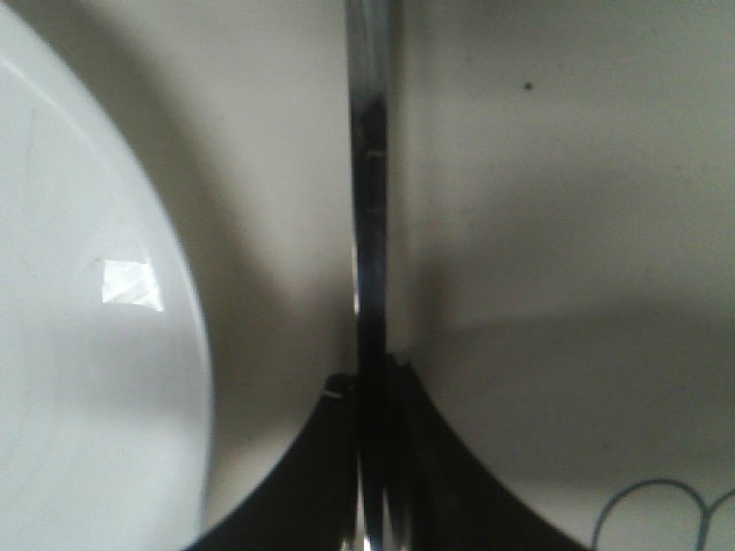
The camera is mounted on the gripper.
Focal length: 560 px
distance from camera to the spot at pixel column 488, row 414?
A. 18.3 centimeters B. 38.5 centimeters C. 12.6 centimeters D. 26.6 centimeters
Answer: C
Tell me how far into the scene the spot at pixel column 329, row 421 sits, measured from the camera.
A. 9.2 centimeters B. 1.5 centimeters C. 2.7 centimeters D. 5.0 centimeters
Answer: A
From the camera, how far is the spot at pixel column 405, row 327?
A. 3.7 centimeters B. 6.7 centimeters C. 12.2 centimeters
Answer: C
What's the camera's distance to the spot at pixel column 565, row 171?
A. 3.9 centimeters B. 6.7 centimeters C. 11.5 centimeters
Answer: C
